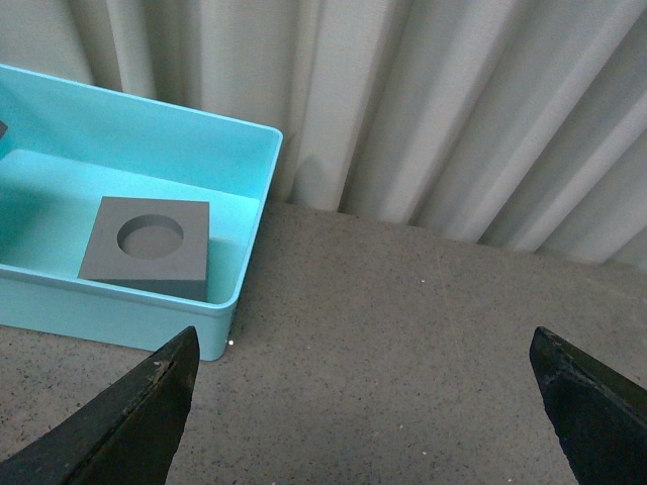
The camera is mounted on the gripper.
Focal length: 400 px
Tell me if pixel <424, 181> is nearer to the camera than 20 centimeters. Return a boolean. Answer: False
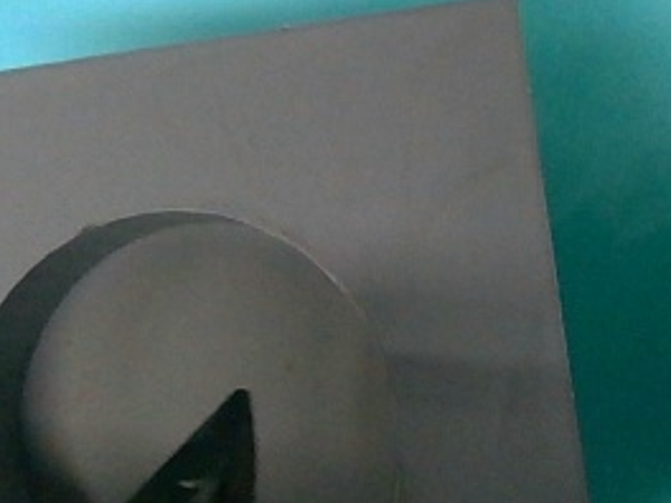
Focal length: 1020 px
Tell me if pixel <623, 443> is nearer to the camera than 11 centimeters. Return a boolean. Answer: False
